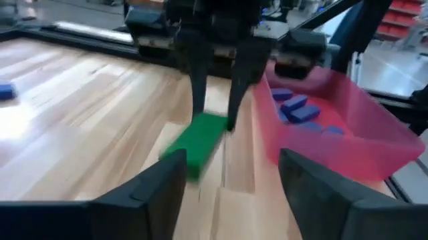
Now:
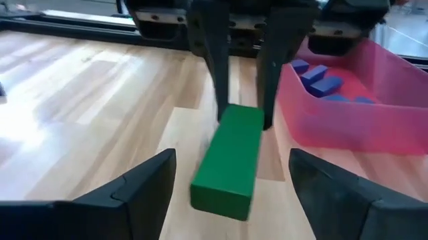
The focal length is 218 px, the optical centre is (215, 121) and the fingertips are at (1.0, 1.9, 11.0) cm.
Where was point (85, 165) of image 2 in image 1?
[82, 169]
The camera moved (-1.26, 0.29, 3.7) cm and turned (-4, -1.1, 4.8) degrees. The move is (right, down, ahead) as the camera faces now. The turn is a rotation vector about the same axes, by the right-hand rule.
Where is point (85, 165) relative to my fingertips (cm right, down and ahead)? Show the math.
Same point in image 1: (82, 169)
Lens distortion: small
Corrected for the turn = (82, 169) rotated by (4, 1.1, -4.8) degrees = (93, 163)
Disparity in x = 93 − 85 = 8 px, too small to triangulate
Depth by eye ≈ 20.4 cm
Right of the camera = (x − centre x) × depth / focal length = (85 − 215) × 20.4 / 218 = -12.2 cm
Down from the camera = (y − centre y) × depth / focal length = (165 − 121) × 20.4 / 218 = 4.1 cm
Offset = (right, down, depth) − fingertips = (-12.2, 4.1, 20.4) − (1.0, 1.9, 11.0) = (-13.2, 2.2, 9.4) cm
Between the fingers? no
